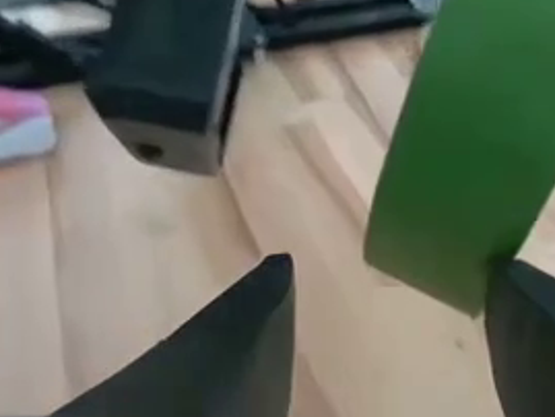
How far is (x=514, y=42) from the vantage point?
3.46 inches

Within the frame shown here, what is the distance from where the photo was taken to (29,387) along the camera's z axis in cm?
41.5

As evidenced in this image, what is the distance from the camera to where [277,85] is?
2.154 feet

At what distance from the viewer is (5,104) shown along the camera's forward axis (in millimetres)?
551

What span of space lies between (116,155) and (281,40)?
233 mm

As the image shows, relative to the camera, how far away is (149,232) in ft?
1.670

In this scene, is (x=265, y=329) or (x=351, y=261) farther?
(x=351, y=261)

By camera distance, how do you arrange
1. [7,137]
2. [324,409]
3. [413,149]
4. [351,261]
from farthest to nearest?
[7,137], [351,261], [324,409], [413,149]

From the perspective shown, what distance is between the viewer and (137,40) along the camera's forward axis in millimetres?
103

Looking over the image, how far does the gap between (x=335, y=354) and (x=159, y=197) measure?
0.654 ft

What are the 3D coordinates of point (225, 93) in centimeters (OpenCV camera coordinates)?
(-0.8, -1.8, 10.7)

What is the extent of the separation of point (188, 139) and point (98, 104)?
15mm

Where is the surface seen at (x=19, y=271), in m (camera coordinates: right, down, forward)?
(-0.178, 0.043, 0.485)

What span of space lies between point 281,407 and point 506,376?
0.107 ft

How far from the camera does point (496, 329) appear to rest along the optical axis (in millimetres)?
100

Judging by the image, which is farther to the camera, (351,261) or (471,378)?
(351,261)

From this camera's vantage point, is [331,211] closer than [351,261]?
No

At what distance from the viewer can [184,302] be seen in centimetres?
45.9

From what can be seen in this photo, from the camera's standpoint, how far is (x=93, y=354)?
0.430 metres

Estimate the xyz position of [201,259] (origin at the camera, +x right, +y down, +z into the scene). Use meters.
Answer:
(-0.053, 0.035, 0.488)

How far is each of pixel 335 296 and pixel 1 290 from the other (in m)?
0.226

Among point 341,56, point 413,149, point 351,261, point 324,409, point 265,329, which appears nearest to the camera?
point 265,329

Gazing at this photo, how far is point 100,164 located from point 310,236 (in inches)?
7.66
